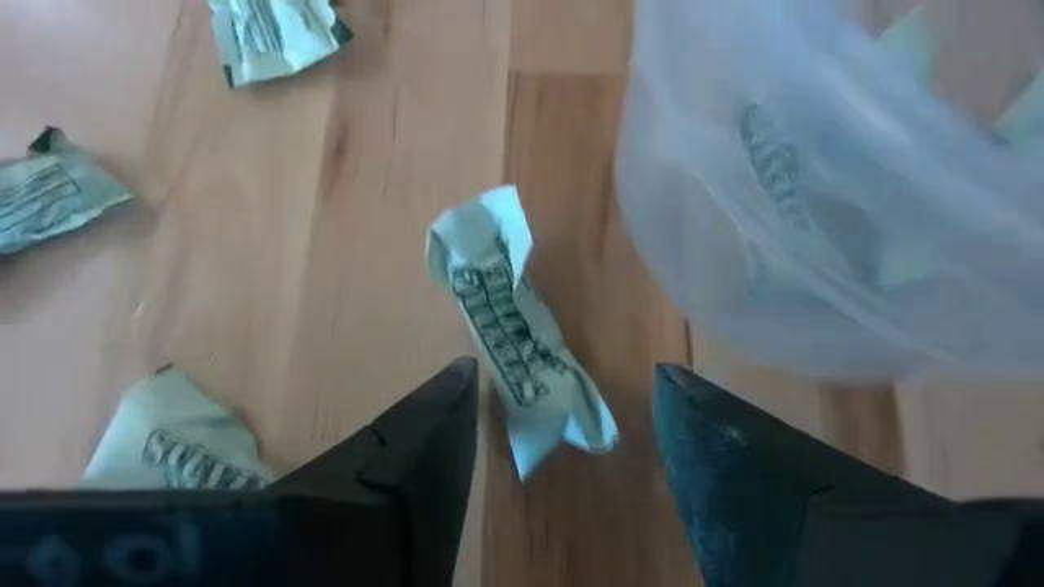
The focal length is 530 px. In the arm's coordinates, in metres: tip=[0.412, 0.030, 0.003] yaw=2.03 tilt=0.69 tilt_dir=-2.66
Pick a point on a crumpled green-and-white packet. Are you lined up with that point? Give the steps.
Crumpled green-and-white packet: pixel (514, 333)
Going straight down, the gripper lands at: (574, 391)
Error right in the picture ≈ -0.013 m
Error up in the picture ≈ 0.011 m
Picture right, in the arm's axes = (cos(yaw), sin(yaw)) = (cos(2.03), sin(2.03)) = (-0.443, 0.896)
Picture up, in the arm's axes = (-sin(yaw), cos(yaw)) = (-0.896, -0.443)
Move = error right × picture right + error up × picture up = -0.013 × (-0.443, 0.896) + 0.011 × (-0.896, -0.443) = (-0.004, -0.017) m
Target = tip + move = (0.412, 0.030) + (-0.004, -0.017) = (0.408, 0.013) m
Length of the move = √((-0.004)² + (-0.017)²) = 0.017 m
Lined up (within 0.02 m)? 0.017 < 0.02, so yes
